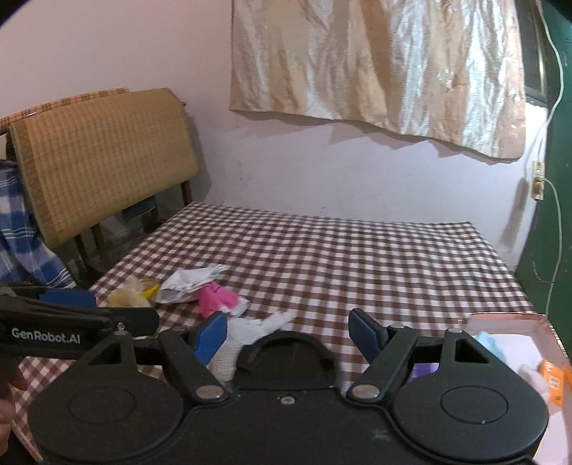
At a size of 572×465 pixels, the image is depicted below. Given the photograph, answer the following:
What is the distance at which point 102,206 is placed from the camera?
75.7 cm

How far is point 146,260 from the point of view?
0.528m

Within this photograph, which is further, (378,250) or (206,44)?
(206,44)

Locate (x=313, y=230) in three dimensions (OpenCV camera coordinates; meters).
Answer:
(0.057, -0.047, 0.631)

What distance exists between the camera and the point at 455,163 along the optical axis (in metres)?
0.901

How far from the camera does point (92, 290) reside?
0.419 meters

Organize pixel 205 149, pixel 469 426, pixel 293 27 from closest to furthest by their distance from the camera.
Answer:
1. pixel 469 426
2. pixel 293 27
3. pixel 205 149

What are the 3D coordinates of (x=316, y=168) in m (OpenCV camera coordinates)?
(0.118, -0.359, 1.126)

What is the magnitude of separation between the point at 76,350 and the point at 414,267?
21.03 inches

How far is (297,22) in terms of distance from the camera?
793 millimetres

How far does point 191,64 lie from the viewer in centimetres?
101.2

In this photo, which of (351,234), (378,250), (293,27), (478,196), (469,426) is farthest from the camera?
(478,196)

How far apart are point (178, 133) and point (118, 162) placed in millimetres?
320

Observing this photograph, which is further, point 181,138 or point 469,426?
point 181,138

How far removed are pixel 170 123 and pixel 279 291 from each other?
36.41 inches

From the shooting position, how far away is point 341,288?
0.449 meters

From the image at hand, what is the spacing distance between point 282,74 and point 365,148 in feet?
1.506

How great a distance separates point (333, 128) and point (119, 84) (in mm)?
1340

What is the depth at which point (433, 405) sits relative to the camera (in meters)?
0.047

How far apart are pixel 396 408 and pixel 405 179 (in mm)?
1122

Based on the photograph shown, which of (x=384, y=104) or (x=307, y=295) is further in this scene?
(x=384, y=104)

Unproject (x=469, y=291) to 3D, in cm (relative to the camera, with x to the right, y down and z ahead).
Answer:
(34.0, 7.7, 41.4)

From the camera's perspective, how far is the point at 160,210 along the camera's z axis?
150.2cm
